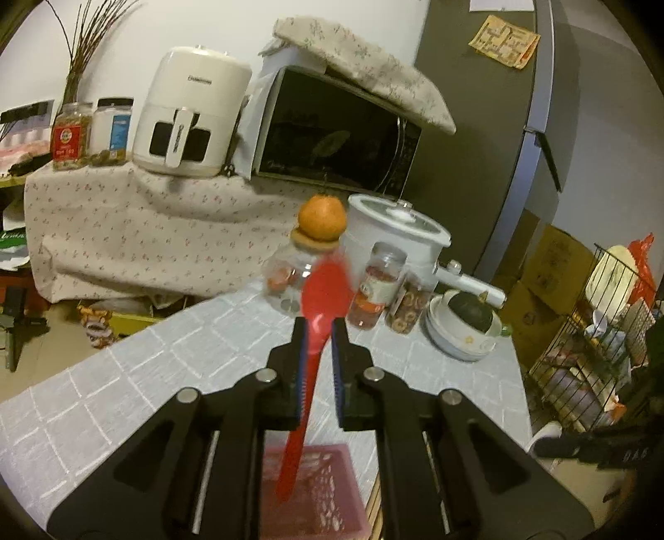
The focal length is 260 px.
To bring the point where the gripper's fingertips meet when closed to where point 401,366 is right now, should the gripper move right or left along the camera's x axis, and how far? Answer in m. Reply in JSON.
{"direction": "right", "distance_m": 0.128}

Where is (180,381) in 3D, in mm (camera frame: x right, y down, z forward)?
(-162, 138, 239)

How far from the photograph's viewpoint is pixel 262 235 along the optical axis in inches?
24.23

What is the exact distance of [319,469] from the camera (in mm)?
146

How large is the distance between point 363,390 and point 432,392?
0.33 m

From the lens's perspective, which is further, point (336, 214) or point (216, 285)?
point (216, 285)

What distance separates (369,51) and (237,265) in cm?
59.9

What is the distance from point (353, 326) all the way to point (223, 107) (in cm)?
51.6

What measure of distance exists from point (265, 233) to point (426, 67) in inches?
37.20

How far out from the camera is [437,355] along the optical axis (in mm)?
409

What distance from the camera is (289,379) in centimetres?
7.9

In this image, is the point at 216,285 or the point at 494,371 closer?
the point at 494,371

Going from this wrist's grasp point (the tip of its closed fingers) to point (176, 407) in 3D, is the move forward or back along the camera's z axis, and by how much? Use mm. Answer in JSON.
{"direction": "back", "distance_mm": 74}

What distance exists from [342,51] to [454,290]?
1.812ft

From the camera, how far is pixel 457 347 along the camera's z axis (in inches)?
15.44

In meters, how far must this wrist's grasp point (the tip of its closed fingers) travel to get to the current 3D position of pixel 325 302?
0.01

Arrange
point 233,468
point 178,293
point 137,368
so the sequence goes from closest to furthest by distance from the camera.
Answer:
point 233,468 < point 137,368 < point 178,293

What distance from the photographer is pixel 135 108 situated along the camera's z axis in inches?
15.40

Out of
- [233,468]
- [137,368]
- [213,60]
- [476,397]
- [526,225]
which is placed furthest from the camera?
[526,225]

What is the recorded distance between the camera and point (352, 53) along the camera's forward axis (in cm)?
41.5

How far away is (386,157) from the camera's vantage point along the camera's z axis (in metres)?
0.62

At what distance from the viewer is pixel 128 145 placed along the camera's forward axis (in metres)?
0.41

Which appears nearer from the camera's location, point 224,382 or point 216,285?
point 224,382

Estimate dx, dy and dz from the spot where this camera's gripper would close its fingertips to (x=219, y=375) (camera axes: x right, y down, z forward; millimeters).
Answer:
(-121, 102, 137)

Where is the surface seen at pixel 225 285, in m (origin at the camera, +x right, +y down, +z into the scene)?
(-0.225, 0.055, 0.571)

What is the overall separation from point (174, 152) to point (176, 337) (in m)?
0.33

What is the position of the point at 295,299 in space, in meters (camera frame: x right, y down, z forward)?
(-0.040, 0.061, 0.407)
